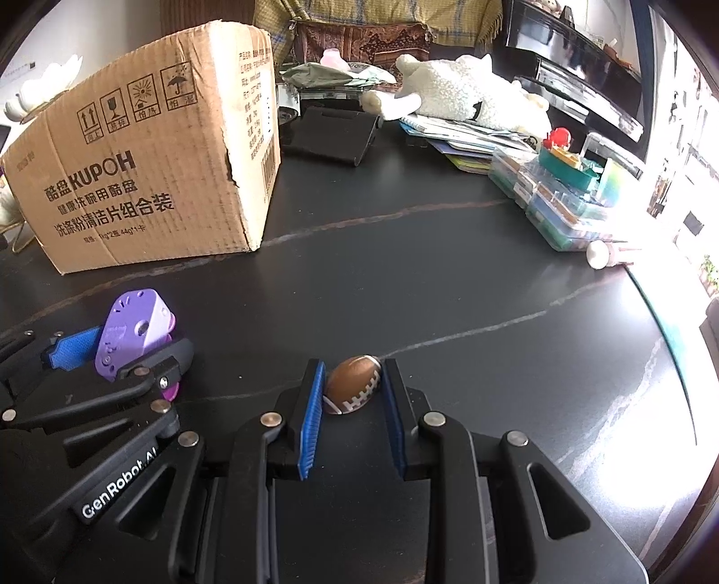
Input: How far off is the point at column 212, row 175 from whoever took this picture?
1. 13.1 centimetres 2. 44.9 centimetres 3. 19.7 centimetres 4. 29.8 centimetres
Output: 1
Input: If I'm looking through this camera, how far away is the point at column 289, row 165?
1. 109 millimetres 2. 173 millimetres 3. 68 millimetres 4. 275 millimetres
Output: 4
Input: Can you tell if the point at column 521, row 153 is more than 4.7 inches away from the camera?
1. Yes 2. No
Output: 1
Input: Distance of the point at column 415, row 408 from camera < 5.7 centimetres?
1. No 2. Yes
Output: 1
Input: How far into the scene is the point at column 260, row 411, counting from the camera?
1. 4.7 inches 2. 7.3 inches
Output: 1
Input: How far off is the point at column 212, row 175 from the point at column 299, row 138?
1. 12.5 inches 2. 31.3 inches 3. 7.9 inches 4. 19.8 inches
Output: 3
